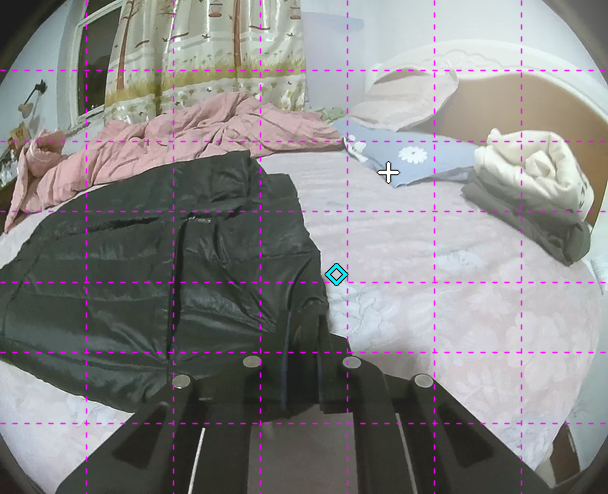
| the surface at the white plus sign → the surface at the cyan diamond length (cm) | 34.5 |
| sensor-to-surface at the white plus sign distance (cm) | 44.4 |
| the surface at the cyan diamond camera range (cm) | 20.0 |
